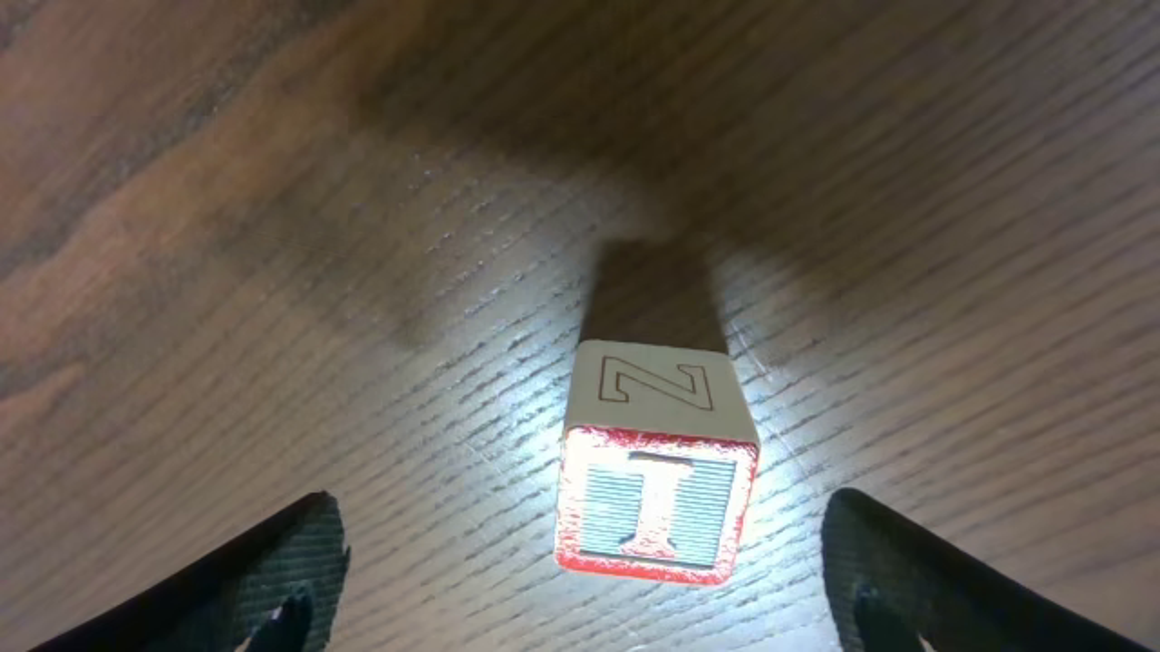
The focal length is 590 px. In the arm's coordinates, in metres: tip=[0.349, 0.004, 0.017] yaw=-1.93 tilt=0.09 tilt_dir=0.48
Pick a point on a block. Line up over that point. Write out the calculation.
Block: pixel (662, 442)
Going straight down, the gripper lands at: (574, 532)
Error right in the picture ≈ 0.012 m
Error up in the picture ≈ 0.018 m
Picture right, in the arm's axes = (cos(yaw), sin(yaw)) = (cos(-1.93), sin(-1.93)) = (-0.352, -0.936)
Picture up, in the arm's axes = (-sin(yaw), cos(yaw)) = (0.936, -0.352)
Move = error right × picture right + error up × picture up = 0.012 × (-0.352, -0.936) + 0.018 × (0.936, -0.352) = (0.013, -0.018) m
New position = tip + move = (0.349, 0.004) + (0.013, -0.018) = (0.362, -0.014) m
Length of the move = √(0.013² + (-0.018)²) = 0.022 m
Already lined up (within 0.02 m)? 0.022 ≥ 0.02, so no
